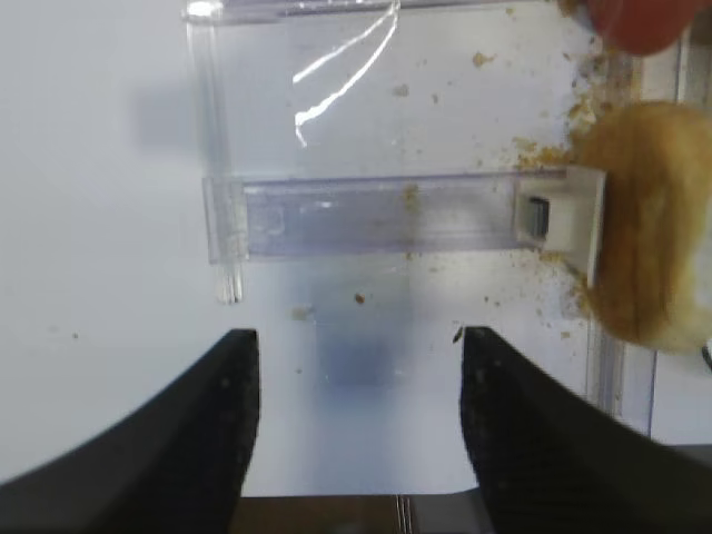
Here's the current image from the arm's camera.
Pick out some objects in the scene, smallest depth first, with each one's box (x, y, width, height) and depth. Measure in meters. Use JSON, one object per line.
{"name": "brown bread roll", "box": [578, 102, 134, 250], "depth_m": 0.163}
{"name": "red round object", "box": [587, 0, 125, 56], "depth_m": 0.168}
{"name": "clear plastic drawer", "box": [185, 0, 504, 434], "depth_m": 0.231}

